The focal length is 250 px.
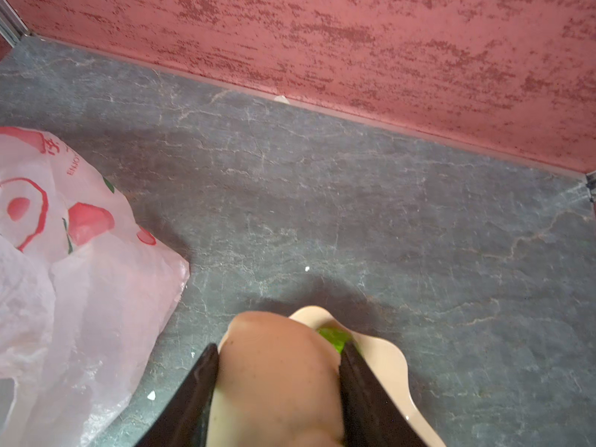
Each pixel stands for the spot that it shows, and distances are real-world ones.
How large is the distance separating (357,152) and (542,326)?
350mm

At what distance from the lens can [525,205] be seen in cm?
45.9

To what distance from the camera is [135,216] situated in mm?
358

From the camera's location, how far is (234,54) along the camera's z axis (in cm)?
44.0

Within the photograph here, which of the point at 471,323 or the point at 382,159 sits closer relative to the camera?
the point at 471,323

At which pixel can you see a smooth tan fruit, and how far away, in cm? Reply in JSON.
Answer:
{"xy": [271, 379], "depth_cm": 8.3}

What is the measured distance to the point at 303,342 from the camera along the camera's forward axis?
0.300 feet

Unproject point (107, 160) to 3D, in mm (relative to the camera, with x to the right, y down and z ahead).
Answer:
(-315, -97, 385)

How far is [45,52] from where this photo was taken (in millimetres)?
445

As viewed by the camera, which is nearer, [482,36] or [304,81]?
[482,36]

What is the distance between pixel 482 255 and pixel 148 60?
26.76 inches

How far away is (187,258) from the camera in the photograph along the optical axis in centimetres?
34.9

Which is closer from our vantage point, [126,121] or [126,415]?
[126,415]

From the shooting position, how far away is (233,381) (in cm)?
8.3

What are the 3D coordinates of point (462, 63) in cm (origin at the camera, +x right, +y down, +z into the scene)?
(23.9, -22.1, 38.8)

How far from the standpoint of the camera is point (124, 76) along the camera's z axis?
45.0 cm

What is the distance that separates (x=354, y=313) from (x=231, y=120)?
361mm

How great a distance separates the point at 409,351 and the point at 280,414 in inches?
12.84
